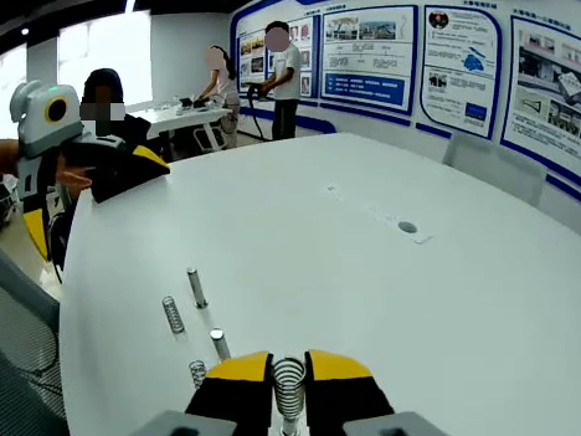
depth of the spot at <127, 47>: 310 centimetres.
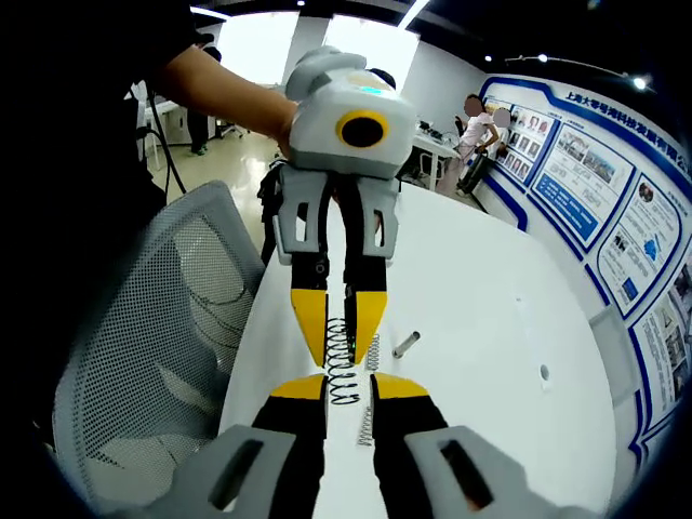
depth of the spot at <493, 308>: 43 centimetres.
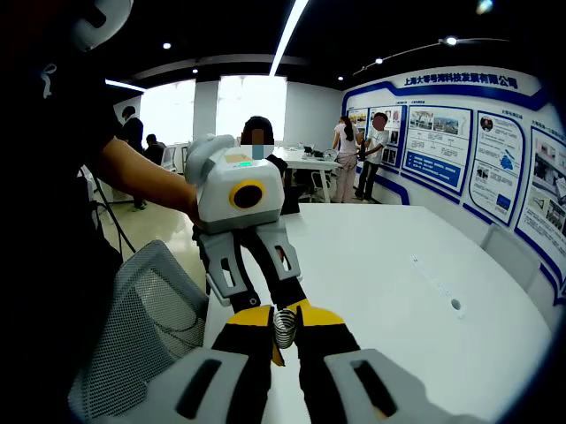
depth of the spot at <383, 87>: 250 centimetres.
